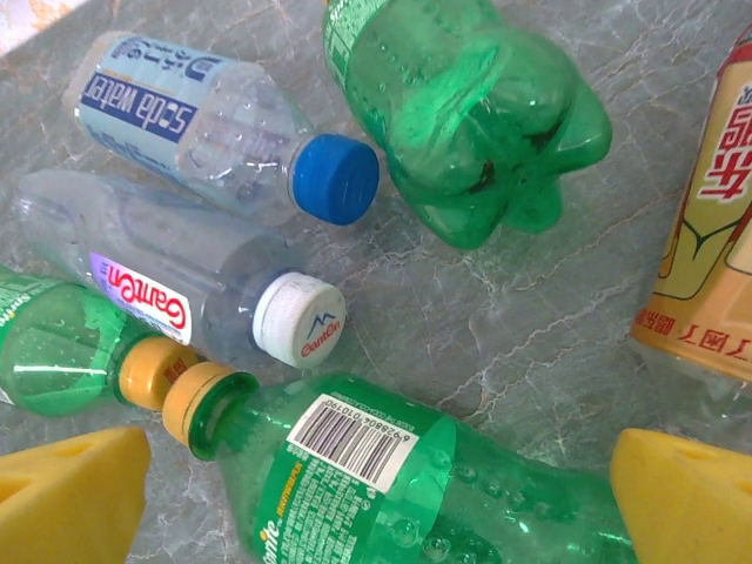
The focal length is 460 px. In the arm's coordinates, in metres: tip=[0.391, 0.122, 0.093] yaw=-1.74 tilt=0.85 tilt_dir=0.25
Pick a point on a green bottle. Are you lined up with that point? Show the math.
Green bottle: at (354, 447)
Where the gripper would land if it went straight down: (422, 446)
Gap right in the image ≈ -0.016 m
Gap up in the image ≈ -0.001 m
Image right, in the arm's axes = (cos(yaw), sin(yaw)) = (cos(-1.74), sin(-1.74)) = (-0.168, -0.986)
Image up, in the arm's axes = (-sin(yaw), cos(yaw)) = (0.986, -0.168)
Move = gap right * image right + gap up * image up = -0.016 * (-0.168, -0.986) + (-0.001) * (0.986, -0.168) = (0.002, 0.016) m
New position = tip + move = (0.391, 0.122) + (0.002, 0.016) = (0.393, 0.138) m
Length of the move = sqrt(0.002^2 + 0.016^2) = 0.016 m
Lined up (within 0.02 m)? 0.016 < 0.02, so yes
